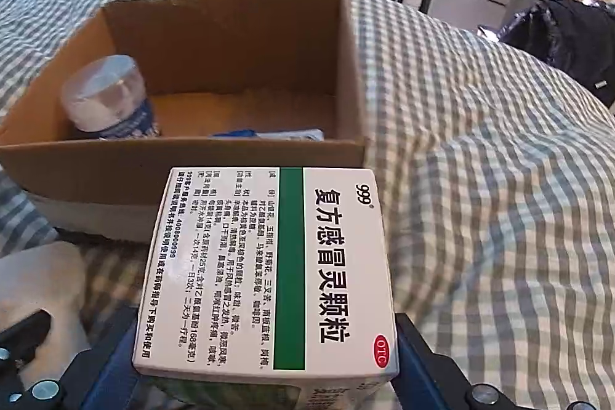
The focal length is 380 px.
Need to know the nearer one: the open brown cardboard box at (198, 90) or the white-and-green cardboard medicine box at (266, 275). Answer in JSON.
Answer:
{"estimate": "white-and-green cardboard medicine box"}
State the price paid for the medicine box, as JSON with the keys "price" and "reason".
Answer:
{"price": null, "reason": "The price paid can't be told from the photo."}
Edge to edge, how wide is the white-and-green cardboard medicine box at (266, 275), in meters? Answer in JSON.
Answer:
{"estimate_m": 0.076}
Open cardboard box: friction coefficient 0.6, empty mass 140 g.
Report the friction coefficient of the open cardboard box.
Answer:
The open cardboard box's friction coefficient is 0.6.
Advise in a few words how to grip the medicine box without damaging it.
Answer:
Grip opposite sides gently, without crushing.
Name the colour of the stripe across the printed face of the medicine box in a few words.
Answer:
Dark green.
